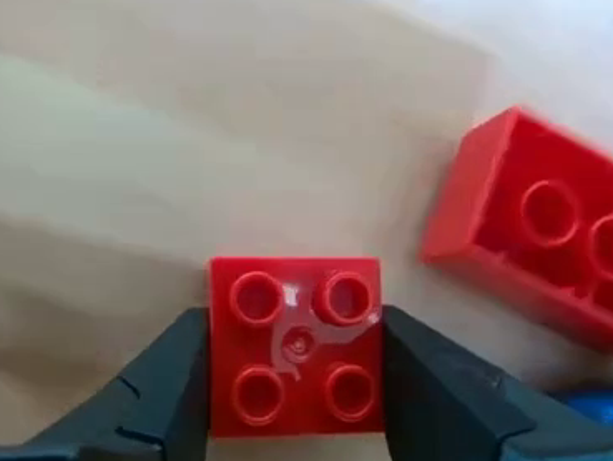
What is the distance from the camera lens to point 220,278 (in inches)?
3.78

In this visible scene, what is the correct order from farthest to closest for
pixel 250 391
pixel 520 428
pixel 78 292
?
pixel 78 292, pixel 250 391, pixel 520 428

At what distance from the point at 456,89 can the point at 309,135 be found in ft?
0.136

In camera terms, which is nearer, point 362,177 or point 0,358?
point 0,358

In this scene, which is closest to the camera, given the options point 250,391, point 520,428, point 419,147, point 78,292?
point 520,428

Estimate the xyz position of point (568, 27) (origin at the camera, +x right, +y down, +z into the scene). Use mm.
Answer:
(71, -55, 156)

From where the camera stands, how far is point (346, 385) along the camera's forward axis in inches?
3.79

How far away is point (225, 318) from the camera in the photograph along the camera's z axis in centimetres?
9.5

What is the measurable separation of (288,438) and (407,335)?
48 mm

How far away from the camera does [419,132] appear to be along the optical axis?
141 millimetres

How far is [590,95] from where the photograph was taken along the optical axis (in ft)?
0.506

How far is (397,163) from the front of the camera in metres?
0.138

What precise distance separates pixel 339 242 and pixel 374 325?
1.40 inches

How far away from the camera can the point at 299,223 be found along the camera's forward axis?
0.427 feet

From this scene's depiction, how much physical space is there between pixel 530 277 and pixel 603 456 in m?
0.068

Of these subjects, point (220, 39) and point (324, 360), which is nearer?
point (324, 360)

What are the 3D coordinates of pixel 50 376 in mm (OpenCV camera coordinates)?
(-56, 32, 112)

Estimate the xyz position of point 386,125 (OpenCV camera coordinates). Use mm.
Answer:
(20, -26, 139)

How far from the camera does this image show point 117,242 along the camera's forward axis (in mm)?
120

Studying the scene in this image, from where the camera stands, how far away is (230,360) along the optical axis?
9.4cm

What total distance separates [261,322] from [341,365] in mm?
16

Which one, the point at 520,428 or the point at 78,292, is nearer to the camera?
the point at 520,428
